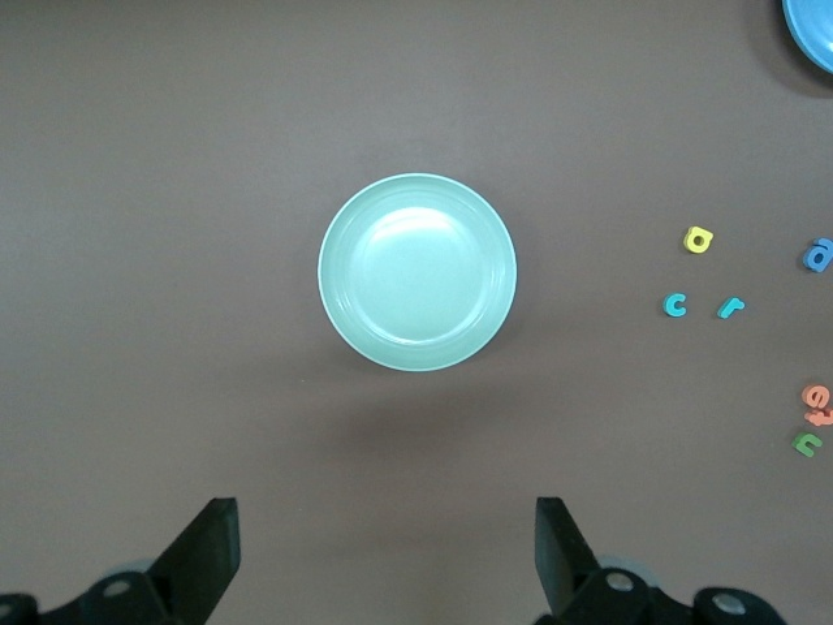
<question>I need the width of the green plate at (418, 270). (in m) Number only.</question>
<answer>0.196</answer>
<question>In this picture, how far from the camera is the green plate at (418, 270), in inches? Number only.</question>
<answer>20.4</answer>
